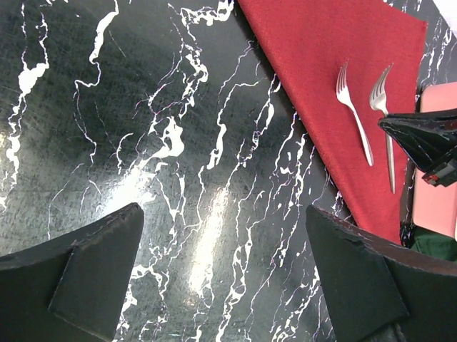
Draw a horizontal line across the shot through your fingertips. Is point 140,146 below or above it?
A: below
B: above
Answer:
B
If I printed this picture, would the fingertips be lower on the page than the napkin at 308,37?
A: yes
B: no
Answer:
A
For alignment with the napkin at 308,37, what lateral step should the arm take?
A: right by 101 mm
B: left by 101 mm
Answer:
A
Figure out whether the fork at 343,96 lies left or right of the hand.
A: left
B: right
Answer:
B
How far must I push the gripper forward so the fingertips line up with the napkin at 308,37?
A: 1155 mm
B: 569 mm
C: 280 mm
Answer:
C
